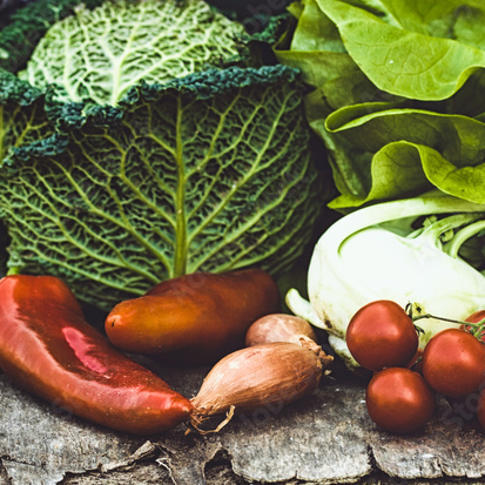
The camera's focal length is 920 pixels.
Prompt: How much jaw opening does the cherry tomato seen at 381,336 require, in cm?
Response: 3.0 cm.

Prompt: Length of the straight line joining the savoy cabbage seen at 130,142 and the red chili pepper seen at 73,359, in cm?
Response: 10.6 cm.

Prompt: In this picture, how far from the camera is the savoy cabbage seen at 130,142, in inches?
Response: 17.1 in.

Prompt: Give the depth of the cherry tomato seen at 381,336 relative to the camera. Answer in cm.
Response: 38.1 cm.

